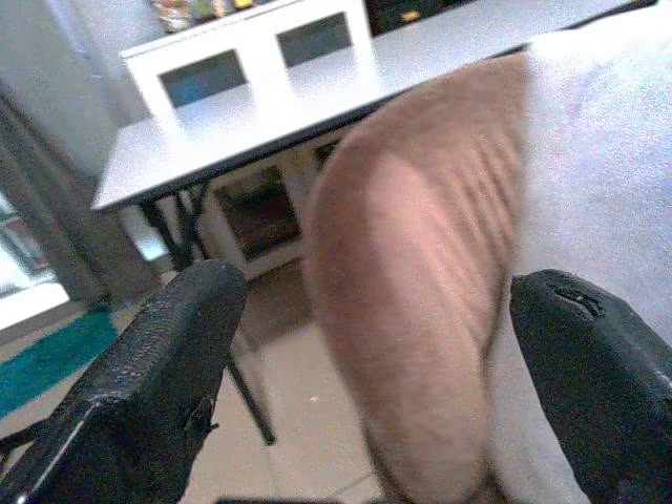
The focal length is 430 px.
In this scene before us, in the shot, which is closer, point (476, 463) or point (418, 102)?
point (476, 463)

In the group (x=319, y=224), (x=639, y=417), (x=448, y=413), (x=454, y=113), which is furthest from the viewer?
(x=454, y=113)

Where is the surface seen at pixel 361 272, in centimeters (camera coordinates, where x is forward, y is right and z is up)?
(44.3, 2.1, -2.0)

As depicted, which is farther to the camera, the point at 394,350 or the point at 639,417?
the point at 394,350

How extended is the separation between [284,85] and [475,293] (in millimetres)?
662

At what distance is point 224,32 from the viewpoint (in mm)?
1092

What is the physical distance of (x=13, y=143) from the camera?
120.3 centimetres

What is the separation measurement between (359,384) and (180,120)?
80.5cm

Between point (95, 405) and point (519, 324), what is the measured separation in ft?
0.276

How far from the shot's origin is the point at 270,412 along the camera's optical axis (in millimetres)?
1053

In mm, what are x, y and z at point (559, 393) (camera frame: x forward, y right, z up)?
(82, 41, -27)

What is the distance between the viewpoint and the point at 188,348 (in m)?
0.069

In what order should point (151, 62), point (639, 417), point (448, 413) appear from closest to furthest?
point (639, 417)
point (448, 413)
point (151, 62)

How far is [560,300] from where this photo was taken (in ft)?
0.266

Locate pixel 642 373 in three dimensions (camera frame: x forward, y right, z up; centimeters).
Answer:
(6.2, 4.4, -1.7)

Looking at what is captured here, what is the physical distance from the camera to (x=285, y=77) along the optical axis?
106.3 cm

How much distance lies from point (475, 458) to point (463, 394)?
2.75 inches

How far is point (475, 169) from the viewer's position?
595 mm

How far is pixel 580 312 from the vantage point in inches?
3.00

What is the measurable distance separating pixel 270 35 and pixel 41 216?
876 mm

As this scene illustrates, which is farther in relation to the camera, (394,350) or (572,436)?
(394,350)

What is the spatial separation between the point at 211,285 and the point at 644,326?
0.076 metres

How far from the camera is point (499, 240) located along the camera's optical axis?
1.999 ft
